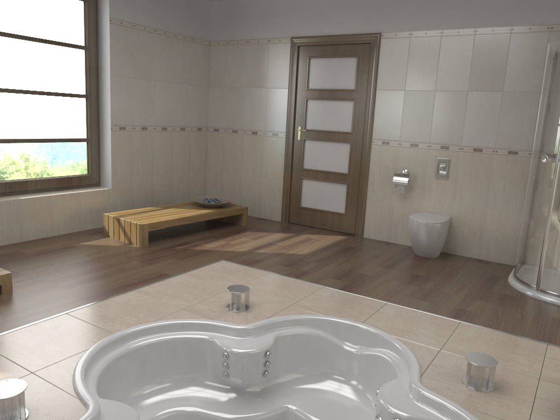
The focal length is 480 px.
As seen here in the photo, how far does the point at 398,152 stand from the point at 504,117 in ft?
3.40

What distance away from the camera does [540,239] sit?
3.66m

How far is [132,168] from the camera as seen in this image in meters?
5.37

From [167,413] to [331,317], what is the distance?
1.11m

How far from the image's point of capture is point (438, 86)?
184 inches

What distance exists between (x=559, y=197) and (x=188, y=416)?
2.94 m

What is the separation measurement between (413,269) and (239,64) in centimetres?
328

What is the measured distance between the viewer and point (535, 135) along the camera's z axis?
150 inches

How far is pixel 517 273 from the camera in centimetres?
395

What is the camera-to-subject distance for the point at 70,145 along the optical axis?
4913mm

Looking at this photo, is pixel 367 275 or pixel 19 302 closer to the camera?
pixel 19 302

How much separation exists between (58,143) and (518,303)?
14.2 ft

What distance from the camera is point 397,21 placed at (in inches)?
189

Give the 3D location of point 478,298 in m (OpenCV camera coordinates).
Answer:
(1.48, 0.66, 3.60)

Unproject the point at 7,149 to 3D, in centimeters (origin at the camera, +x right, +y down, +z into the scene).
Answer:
(-247, -55, 439)

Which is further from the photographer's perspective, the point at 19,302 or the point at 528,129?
the point at 528,129

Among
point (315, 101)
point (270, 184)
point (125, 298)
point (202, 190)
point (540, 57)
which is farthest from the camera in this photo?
point (202, 190)

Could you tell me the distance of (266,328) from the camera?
9.64 ft

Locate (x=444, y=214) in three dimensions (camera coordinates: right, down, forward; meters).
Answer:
(1.63, 0.04, 4.80)

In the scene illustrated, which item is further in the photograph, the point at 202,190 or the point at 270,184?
the point at 202,190

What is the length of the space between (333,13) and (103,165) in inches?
116

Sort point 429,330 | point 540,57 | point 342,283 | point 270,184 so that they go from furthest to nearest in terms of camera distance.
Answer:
point 270,184, point 540,57, point 342,283, point 429,330

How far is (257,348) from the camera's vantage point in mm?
2751
